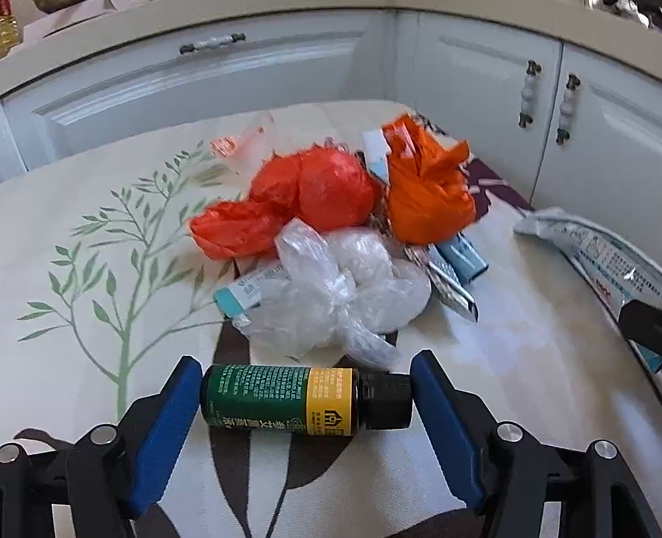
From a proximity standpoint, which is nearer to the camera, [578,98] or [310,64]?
[578,98]

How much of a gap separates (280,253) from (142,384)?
8.6 centimetres

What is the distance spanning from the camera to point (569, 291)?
174 millimetres

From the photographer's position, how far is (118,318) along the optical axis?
16.8 cm

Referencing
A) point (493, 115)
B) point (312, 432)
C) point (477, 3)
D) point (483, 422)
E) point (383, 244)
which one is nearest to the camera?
point (483, 422)

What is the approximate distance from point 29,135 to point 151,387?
613 mm

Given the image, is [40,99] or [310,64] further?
[310,64]

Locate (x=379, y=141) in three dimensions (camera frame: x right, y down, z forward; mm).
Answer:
(31, -80, 217)

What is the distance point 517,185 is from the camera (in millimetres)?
611

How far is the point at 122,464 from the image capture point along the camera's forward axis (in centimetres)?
6.2

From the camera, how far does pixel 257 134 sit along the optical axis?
0.891ft

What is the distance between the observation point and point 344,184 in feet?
0.530

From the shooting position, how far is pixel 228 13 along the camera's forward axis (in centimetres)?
49.6

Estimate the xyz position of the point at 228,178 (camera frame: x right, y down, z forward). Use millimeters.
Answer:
(-82, -73, 277)

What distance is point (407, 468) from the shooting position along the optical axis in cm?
11.5

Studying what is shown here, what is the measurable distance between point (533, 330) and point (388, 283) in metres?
0.082

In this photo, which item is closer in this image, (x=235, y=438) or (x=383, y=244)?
(x=235, y=438)

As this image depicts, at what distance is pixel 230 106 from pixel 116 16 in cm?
28.8

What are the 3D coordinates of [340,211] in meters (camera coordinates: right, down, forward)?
(0.004, -0.026, 0.164)

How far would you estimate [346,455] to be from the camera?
12.0cm

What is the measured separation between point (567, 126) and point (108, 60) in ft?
2.513

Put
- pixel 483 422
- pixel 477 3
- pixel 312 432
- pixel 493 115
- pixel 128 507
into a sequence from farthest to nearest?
1. pixel 493 115
2. pixel 477 3
3. pixel 312 432
4. pixel 483 422
5. pixel 128 507

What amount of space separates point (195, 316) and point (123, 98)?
1.807 feet
